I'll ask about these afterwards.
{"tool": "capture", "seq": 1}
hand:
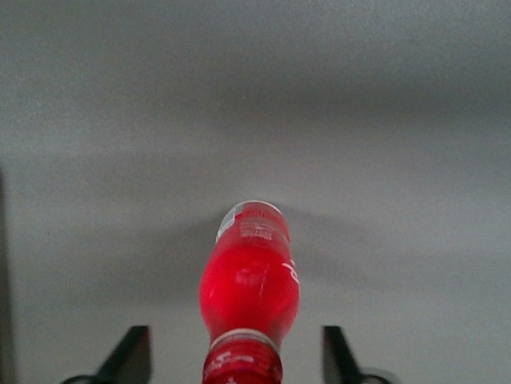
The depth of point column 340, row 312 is 0.316 metres.
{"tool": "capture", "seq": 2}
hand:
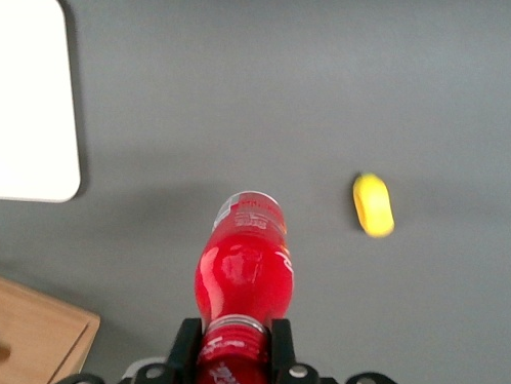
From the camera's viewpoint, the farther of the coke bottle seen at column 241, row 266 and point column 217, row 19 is point column 217, row 19.
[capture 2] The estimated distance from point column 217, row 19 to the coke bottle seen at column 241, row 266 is 0.396 metres.
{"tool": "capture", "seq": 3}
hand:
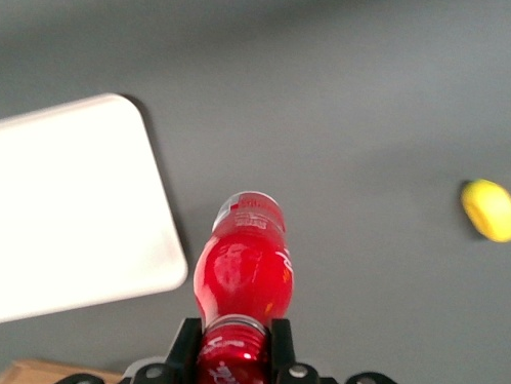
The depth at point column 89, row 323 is 0.571 metres.
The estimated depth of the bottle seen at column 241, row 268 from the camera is 0.170 metres.
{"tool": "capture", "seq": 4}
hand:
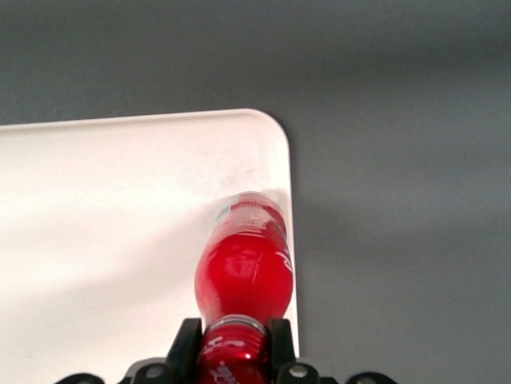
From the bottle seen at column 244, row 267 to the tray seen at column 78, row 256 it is 0.223 metres.
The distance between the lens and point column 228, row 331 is 0.132 metres.
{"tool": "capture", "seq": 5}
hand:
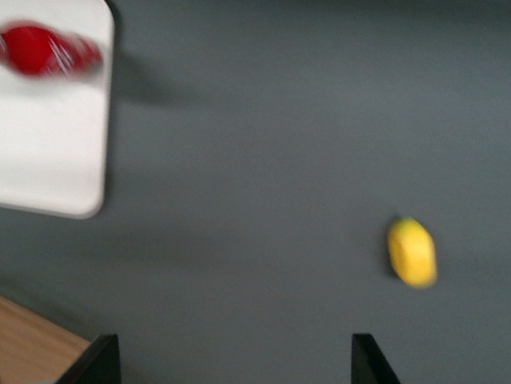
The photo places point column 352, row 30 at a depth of 0.459 metres.
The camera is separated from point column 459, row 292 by 0.543 metres.
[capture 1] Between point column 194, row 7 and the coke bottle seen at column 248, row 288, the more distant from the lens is point column 194, row 7.
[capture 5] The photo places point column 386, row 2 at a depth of 0.453 metres.
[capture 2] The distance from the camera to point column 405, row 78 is 0.507 metres.
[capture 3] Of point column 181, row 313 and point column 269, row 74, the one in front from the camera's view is point column 269, row 74.
